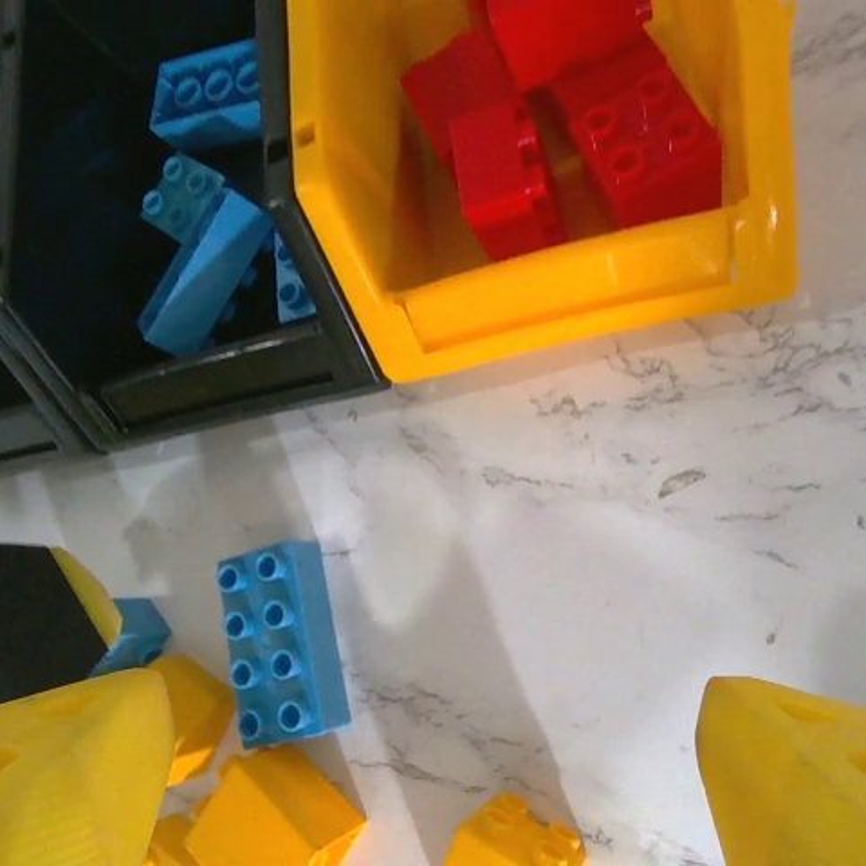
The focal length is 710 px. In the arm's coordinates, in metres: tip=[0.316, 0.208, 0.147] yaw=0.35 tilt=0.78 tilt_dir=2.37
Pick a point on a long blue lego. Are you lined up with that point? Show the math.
Long blue lego: pixel (280, 641)
Spot straight below the gripper: (611, 664)
Gap right in the picture ≈ -0.104 m
Gap up in the picture ≈ 0.006 m
Picture right, in the arm's axes = (cos(yaw), sin(yaw)) = (cos(0.35), sin(0.35)) = (0.939, 0.343)
Picture up, in the arm's axes = (-sin(yaw), cos(yaw)) = (-0.343, 0.939)
Move = gap right · picture right + gap up · picture up = -0.104 · (0.939, 0.343) + 0.006 · (-0.343, 0.939) = (-0.100, -0.030) m
New position = tip + move = (0.316, 0.208) + (-0.100, -0.030) = (0.216, 0.178) m
Distance to move = √((-0.100)² + (-0.030)²) = 0.104 m
Lined up (within 0.02 m)? 0.104 ≥ 0.02, so no
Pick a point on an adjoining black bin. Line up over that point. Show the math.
Adjoining black bin: pixel (213, 381)
Spot straight below the gripper: (611, 664)
Gap right in the picture ≈ -0.120 m
Gap up in the picture ≈ 0.091 m
Picture right, in the arm's axes = (cos(yaw), sin(yaw)) = (cos(0.35), sin(0.35)) = (0.939, 0.343)
Picture up, in the arm's axes = (-sin(yaw), cos(yaw)) = (-0.343, 0.939)
Move = gap right · picture right + gap up · picture up = -0.120 · (0.939, 0.343) + 0.091 · (-0.343, 0.939) = (-0.144, 0.044) m
New position = tip + move = (0.316, 0.208) + (-0.144, 0.044) = (0.172, 0.252) m
Distance to move = √((-0.144)² + 0.044²) = 0.151 m
Lined up before the move (within 0.02 m)? 0.151 ≥ 0.02, so no
